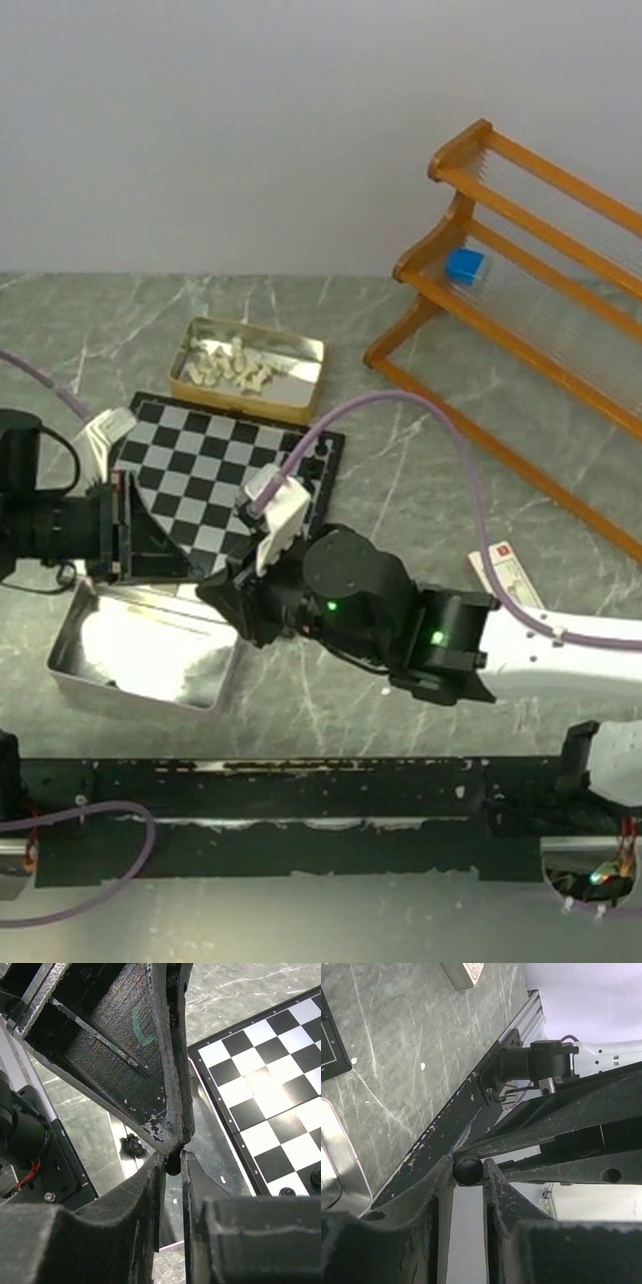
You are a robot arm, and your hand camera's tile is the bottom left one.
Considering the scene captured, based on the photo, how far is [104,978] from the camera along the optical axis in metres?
0.12

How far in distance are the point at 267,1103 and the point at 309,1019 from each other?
0.13 metres

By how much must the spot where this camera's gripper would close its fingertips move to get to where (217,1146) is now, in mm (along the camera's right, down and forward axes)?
(59, 9, 183)

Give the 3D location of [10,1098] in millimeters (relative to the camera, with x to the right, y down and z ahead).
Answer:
(-163, -27, 329)

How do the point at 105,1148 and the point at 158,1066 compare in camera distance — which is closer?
the point at 158,1066

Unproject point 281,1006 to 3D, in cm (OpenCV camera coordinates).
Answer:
(15.9, -15.3, 36.5)

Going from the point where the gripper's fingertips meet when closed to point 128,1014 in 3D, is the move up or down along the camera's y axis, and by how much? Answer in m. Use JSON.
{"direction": "up", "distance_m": 0.063}

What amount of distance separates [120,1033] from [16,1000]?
0.04 meters

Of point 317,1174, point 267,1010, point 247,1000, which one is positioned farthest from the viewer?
point 247,1000

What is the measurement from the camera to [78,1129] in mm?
410

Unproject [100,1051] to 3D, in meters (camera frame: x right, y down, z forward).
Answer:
(-0.026, -0.032, 0.129)

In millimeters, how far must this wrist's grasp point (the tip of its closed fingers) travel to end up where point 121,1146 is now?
231

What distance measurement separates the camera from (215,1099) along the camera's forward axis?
34.4 cm

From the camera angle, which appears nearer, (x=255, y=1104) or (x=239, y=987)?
(x=255, y=1104)

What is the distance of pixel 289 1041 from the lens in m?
0.34

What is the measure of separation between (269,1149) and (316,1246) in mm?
289

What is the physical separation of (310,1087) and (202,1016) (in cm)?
19.2

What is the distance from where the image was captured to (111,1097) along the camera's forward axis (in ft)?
0.43

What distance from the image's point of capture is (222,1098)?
0.34 metres

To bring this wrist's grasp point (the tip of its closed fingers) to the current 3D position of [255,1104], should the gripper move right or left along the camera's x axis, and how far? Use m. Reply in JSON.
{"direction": "right", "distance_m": 0.102}

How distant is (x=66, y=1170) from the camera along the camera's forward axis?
0.38 meters

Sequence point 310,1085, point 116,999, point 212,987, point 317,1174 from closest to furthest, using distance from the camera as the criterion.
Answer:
point 116,999 → point 317,1174 → point 310,1085 → point 212,987

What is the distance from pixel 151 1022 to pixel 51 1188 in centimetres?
31.0

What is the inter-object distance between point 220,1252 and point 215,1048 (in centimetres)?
36.5

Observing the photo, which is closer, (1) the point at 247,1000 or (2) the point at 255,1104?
(2) the point at 255,1104

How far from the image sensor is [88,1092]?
0.426 feet

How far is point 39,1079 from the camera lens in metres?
0.47
